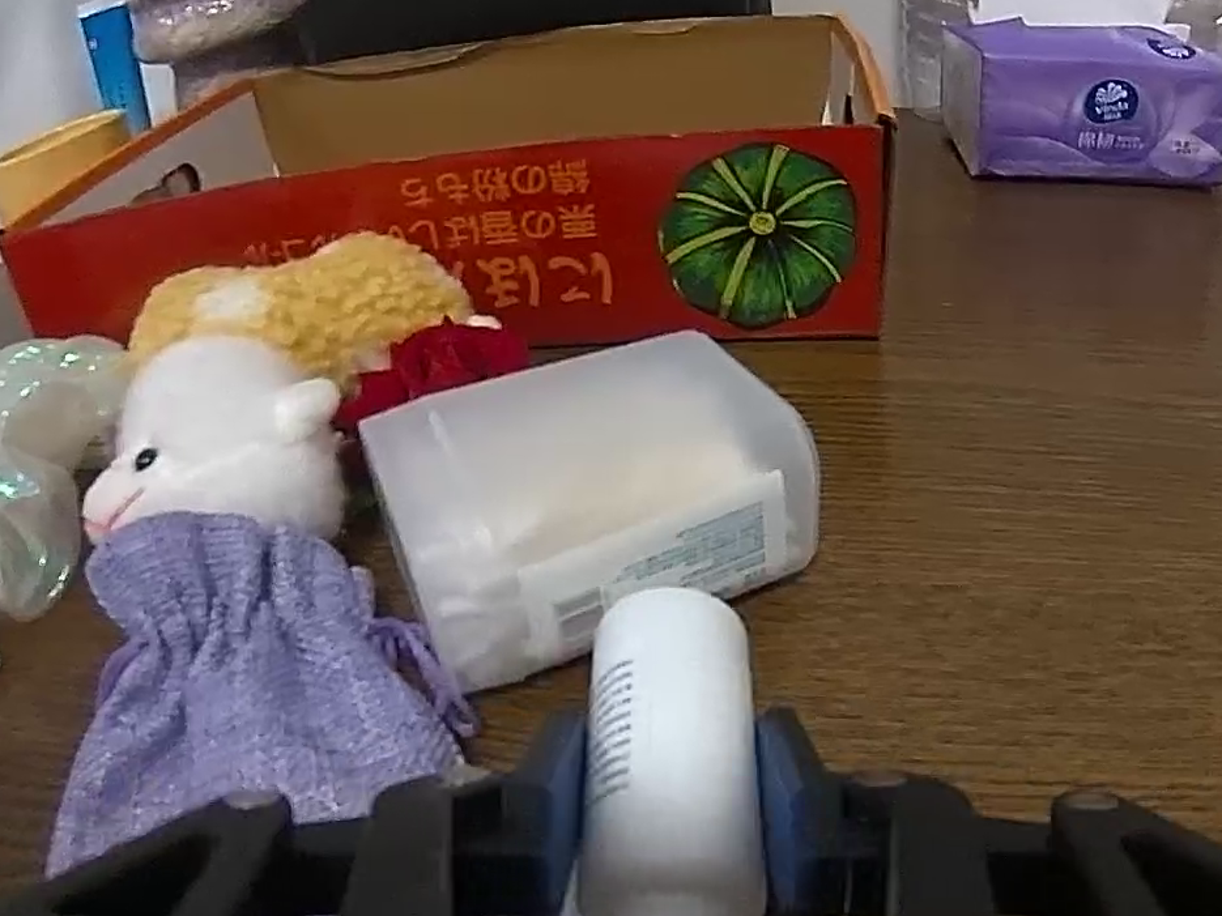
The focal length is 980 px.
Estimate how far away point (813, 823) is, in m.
0.100
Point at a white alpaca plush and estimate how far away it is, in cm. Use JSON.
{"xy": [222, 427], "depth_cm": 20.4}
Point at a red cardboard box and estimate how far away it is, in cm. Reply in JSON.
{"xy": [621, 179], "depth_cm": 27.7}
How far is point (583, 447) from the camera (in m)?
0.195
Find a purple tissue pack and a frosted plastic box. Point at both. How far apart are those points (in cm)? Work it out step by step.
Purple tissue pack: at (1123, 103), depth: about 39.9 cm
Frosted plastic box: at (549, 491), depth: about 18.5 cm
Offset across the image: about 30.5 cm
Depth offset = 39.9 - 18.5 = 21.4 cm
Total distance = sqrt(offset across the image^2 + depth offset^2) = sqrt(30.5^2 + 21.4^2) = 37.3 cm
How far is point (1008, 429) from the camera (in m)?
0.260
